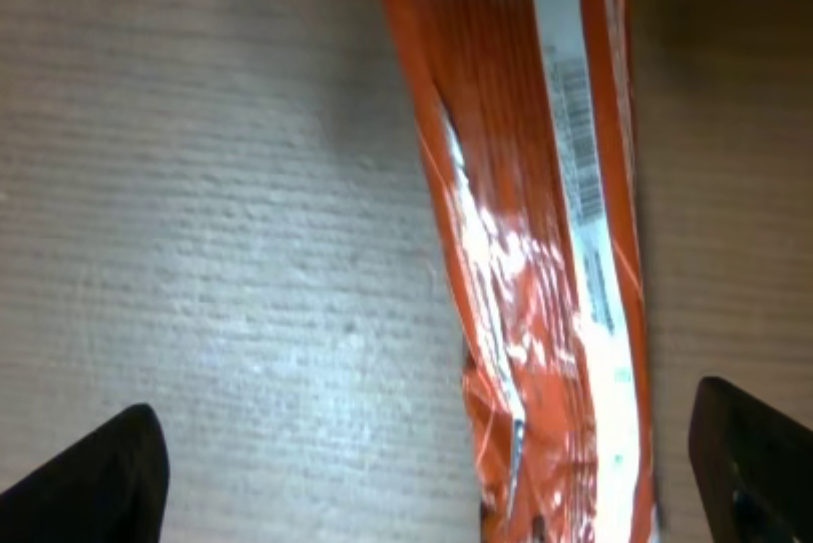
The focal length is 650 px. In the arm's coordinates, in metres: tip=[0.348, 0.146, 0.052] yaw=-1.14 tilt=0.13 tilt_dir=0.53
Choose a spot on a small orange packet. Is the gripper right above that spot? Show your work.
Small orange packet: at (559, 333)
Where the gripper would land: (413, 284)
Error right in the image ≈ 0.027 m
Error up in the image ≈ 0.004 m
Image right, in the arm's axes = (cos(yaw), sin(yaw)) = (cos(-1.14), sin(-1.14)) = (0.418, -0.909)
Image up, in the arm's axes = (-sin(yaw), cos(yaw)) = (0.909, 0.418)
Move = error right × image right + error up × image up = 0.027 × (0.418, -0.909) + 0.004 × (0.909, 0.418) = (0.015, -0.023) m
Target = tip + move = (0.348, 0.146) + (0.015, -0.023) = (0.363, 0.123) m
Length of the move = √(0.015² + (-0.023)²) = 0.027 m
Lined up (within 0.02 m)? 0.027 ≥ 0.02, so no
